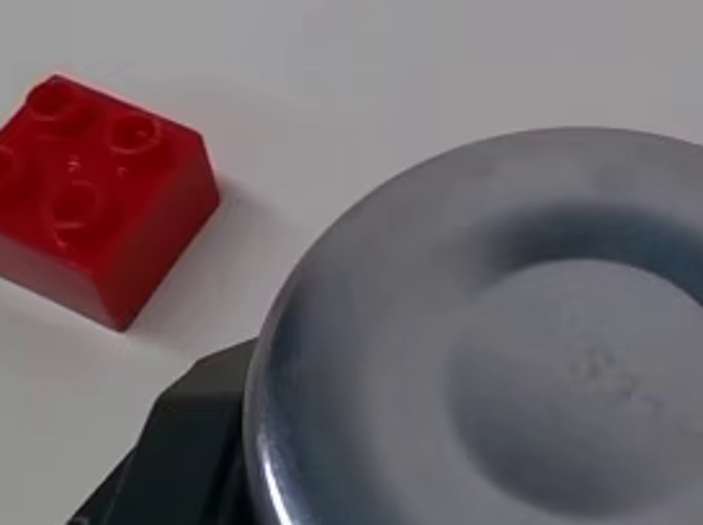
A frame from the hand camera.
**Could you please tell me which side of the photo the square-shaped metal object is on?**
The metal object is round rather than square, and it is on the right side of the photo.

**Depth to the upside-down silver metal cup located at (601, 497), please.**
6.1 cm

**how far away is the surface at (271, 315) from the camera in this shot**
7.2 cm

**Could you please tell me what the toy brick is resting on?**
A plain, pale surface

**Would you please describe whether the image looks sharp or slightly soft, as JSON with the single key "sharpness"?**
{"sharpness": "slightly soft"}

